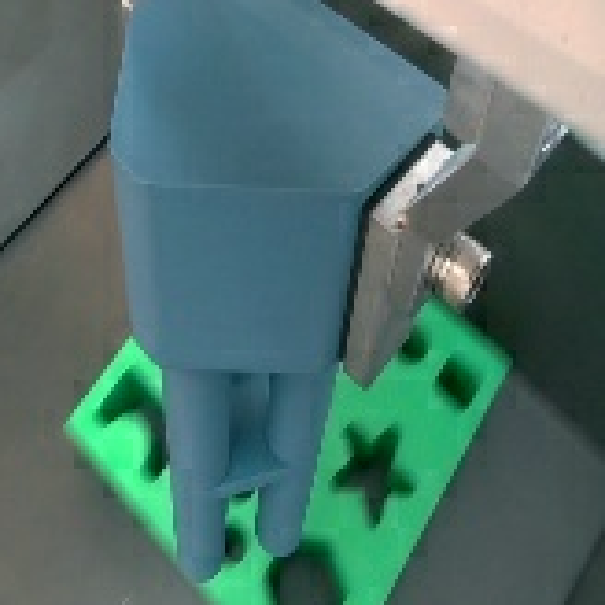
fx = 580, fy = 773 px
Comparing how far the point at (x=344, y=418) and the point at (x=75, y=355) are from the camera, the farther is the point at (x=75, y=355).
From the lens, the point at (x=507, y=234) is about 43.8cm away.
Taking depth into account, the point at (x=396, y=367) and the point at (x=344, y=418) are 4.9cm apart.
